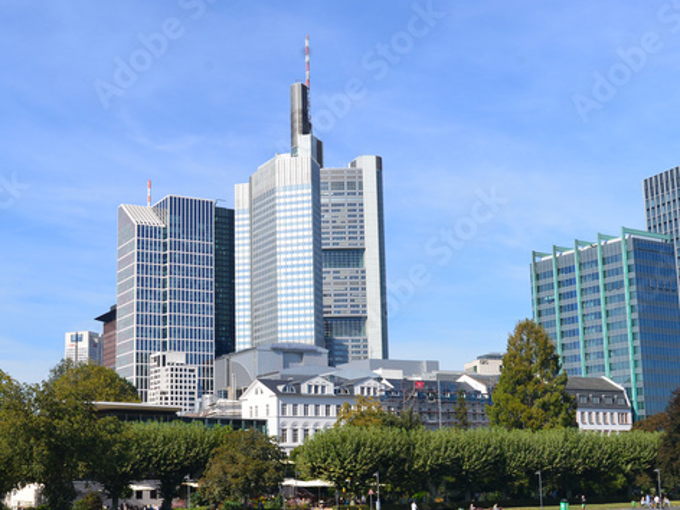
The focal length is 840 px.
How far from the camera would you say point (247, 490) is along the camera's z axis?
70715 mm

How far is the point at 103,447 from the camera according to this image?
65.6 meters

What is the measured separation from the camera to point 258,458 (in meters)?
72.7

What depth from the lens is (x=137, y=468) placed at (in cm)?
7599

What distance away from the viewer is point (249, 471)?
2787 inches

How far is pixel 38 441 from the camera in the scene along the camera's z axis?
202ft

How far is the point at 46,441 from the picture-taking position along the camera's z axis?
6207 centimetres

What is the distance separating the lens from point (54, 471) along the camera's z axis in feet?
205
